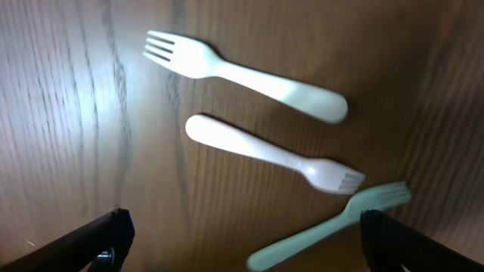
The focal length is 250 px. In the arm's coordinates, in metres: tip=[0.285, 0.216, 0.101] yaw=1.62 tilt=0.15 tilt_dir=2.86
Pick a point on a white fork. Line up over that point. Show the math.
White fork: pixel (180, 53)
Going straight down, the gripper lands at: (236, 134)
Gap right in the picture ≈ -0.041 m
Gap up in the picture ≈ 0.063 m
Picture right, in the arm's axes = (cos(yaw), sin(yaw)) = (cos(1.62), sin(1.62)) = (-0.049, 0.999)
Picture up, in the arm's axes = (-sin(yaw), cos(yaw)) = (-0.999, -0.049)
Move = gap right * picture right + gap up * picture up = -0.041 * (-0.049, 0.999) + 0.063 * (-0.999, -0.049) = (-0.061, -0.044) m
Target = tip + move = (0.285, 0.216) + (-0.061, -0.044) = (0.224, 0.172) m
Length of the move = sqrt((-0.061)^2 + (-0.044)^2) = 0.075 m
Lined up before the move (within 0.02 m)? 0.075 >= 0.02, so no
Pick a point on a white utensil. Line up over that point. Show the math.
White utensil: pixel (331, 177)
Going straight down, the gripper lands at: (236, 134)
Gap right in the picture ≈ 0.083 m
Gap up in the picture ≈ -0.039 m
Picture right, in the arm's axes = (cos(yaw), sin(yaw)) = (cos(1.62), sin(1.62)) = (-0.049, 0.999)
Picture up, in the arm's axes = (-sin(yaw), cos(yaw)) = (-0.999, -0.049)
Move = gap right * picture right + gap up * picture up = 0.083 * (-0.049, 0.999) + (-0.039) * (-0.999, -0.049) = (0.035, 0.085) m
Target = tip + move = (0.285, 0.216) + (0.035, 0.085) = (0.320, 0.301) m
Length of the move = sqrt(0.035^2 + 0.085^2) = 0.092 m
Lined up before the move (within 0.02 m)? 0.092 >= 0.02, so no
